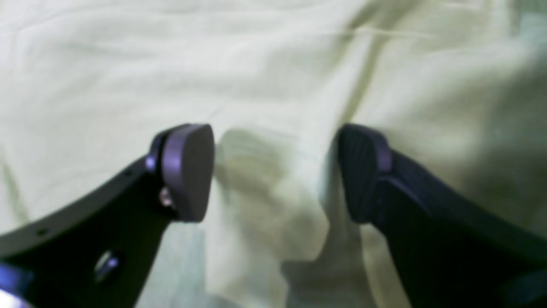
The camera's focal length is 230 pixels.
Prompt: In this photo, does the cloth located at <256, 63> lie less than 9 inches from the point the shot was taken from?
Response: Yes

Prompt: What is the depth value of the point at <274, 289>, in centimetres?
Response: Approximately 13.2 centimetres

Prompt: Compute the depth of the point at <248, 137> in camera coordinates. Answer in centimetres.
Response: Approximately 13.5 centimetres

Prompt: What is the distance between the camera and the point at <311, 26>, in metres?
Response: Approximately 0.131 metres

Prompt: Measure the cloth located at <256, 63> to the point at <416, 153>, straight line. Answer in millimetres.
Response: Approximately 100 millimetres

